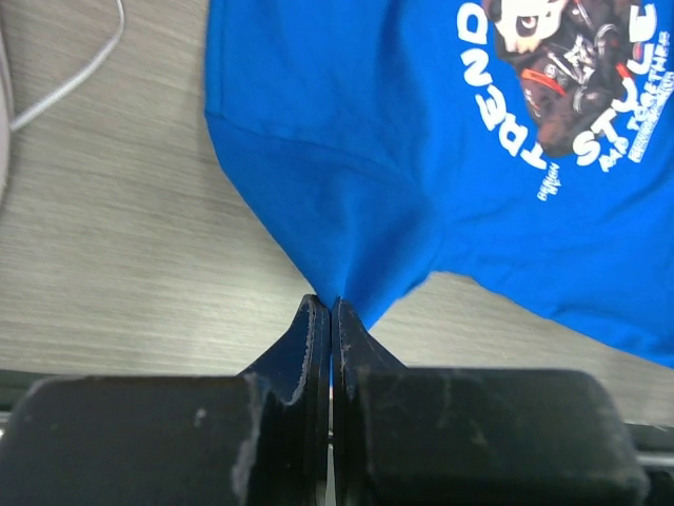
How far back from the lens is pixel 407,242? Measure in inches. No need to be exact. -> approximately 12 in
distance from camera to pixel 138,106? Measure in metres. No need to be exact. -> approximately 0.26 m
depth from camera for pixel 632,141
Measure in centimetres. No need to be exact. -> approximately 38 cm
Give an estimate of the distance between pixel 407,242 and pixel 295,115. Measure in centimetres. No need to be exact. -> approximately 12 cm
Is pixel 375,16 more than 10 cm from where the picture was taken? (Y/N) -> Y
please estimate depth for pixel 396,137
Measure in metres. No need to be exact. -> approximately 0.31 m
